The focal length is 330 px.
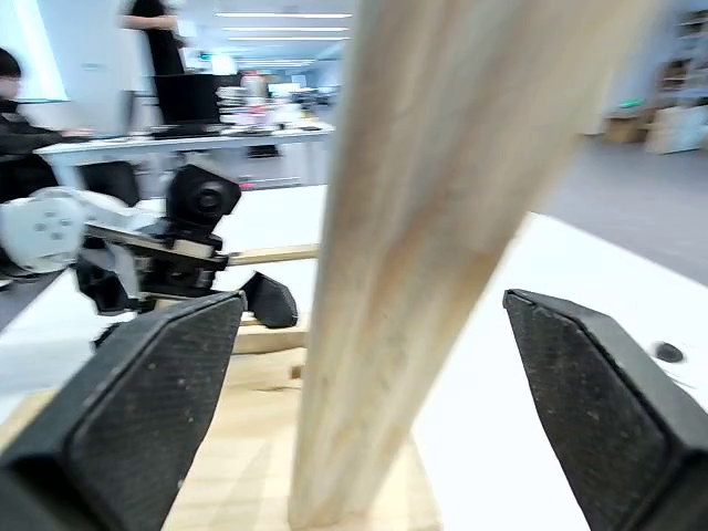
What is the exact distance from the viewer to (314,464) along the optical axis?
0.438 ft

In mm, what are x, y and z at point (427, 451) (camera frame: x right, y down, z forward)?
(39, 107, 212)

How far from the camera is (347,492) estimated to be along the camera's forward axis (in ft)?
0.47

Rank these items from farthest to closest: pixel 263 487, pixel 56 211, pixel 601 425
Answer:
pixel 56 211
pixel 263 487
pixel 601 425

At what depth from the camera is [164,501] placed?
0.06 metres

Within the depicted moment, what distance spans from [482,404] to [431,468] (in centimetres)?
6.4

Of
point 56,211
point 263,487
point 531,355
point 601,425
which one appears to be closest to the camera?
point 601,425

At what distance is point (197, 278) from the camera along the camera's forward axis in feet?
0.75

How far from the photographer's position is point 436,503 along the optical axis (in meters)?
0.18

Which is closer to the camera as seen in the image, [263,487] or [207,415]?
[207,415]

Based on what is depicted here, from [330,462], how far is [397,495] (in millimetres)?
77

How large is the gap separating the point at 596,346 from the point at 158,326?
0.272 ft

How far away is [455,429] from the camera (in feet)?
0.74

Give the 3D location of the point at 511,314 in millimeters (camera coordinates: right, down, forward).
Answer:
(42, 9, 98)

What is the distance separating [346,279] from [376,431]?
0.07 m

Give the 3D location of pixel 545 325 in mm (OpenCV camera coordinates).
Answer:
(42, 10, 78)

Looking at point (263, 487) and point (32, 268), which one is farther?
point (32, 268)

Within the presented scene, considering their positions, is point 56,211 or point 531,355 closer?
point 531,355

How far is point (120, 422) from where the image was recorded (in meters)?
0.05

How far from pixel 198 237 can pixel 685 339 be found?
15.94 inches

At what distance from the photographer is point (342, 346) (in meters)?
0.10

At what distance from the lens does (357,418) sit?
0.384ft

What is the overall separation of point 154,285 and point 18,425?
0.15m
